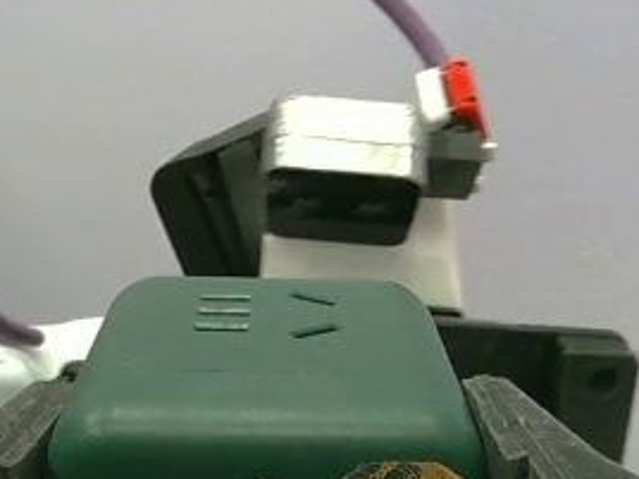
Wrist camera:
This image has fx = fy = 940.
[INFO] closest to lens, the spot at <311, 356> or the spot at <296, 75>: The spot at <311, 356>.
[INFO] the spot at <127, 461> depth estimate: 4.4 inches.
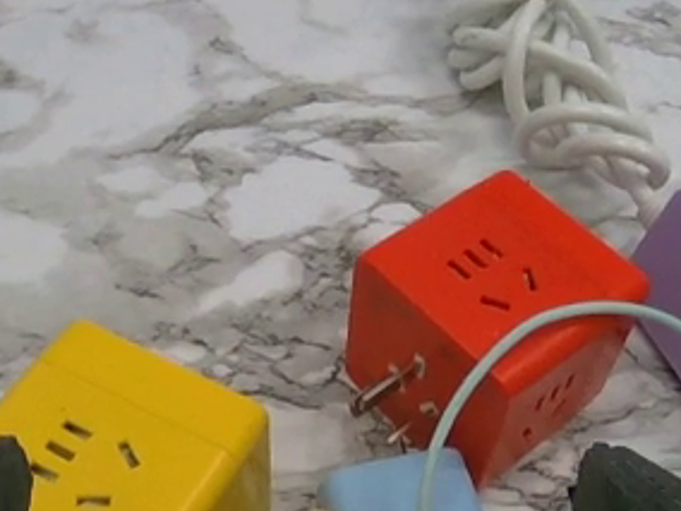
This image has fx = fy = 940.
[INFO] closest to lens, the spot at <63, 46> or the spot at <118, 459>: The spot at <118, 459>.
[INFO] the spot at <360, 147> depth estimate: 14.7 inches.
